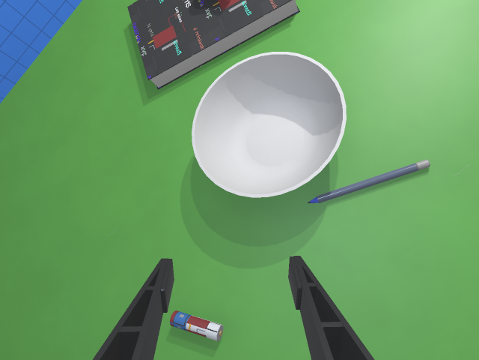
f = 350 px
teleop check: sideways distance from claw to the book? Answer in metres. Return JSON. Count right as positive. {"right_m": -0.035}
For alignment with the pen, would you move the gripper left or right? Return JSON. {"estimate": "right"}
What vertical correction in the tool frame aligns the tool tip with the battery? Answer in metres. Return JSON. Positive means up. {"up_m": -0.157}
